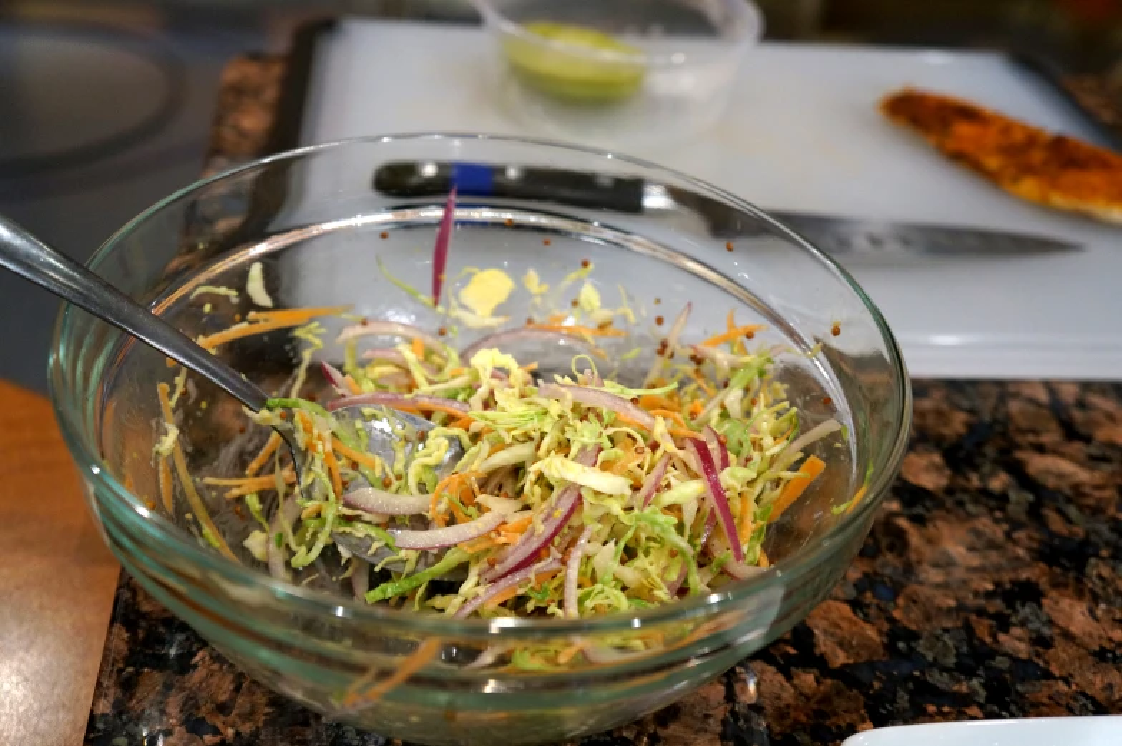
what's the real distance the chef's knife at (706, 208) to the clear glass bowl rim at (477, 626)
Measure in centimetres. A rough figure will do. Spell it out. twenty-five centimetres
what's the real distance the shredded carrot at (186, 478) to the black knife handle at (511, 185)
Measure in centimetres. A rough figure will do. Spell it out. nineteen centimetres
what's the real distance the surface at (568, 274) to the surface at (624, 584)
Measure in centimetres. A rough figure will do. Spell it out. seventeen centimetres
